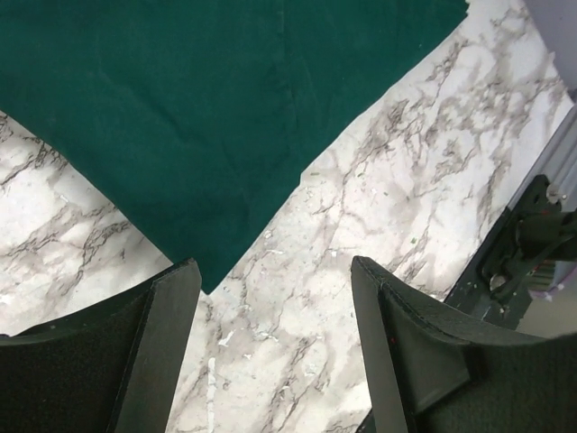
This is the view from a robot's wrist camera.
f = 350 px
Input: How far off is the spot at column 526, row 247 from whoever took this picture? Use m. A rough figure will do.
Output: 0.46 meters
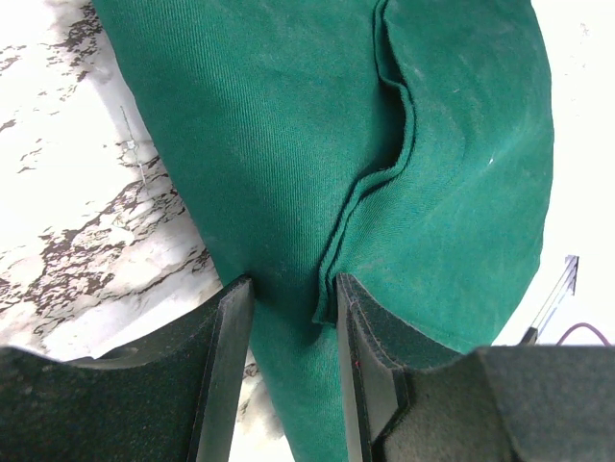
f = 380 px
Input: How far off is the spot at column 487, row 137 from whoever took this picture? Use m. A rough figure will do.
Output: 0.18 meters
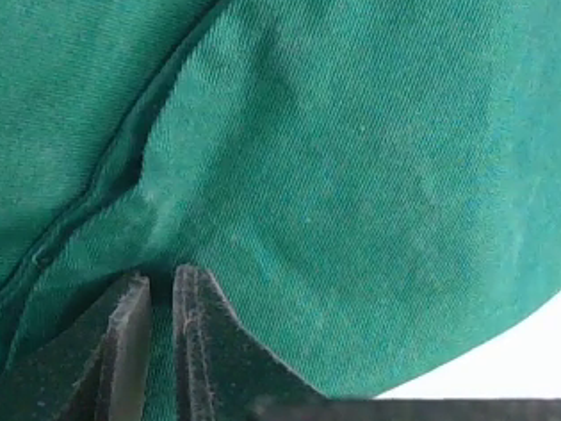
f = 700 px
Input: How far off is the spot at column 260, row 163 from whoever took this picture? Use m. A rough figure will do.
Output: 0.14 meters
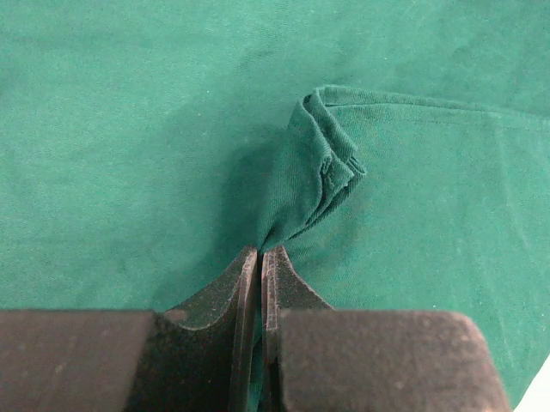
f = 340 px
Input: How far off is the spot at column 493, row 167 from whoever took this picture? Use m. A rough figure will do.
Output: 0.24 meters
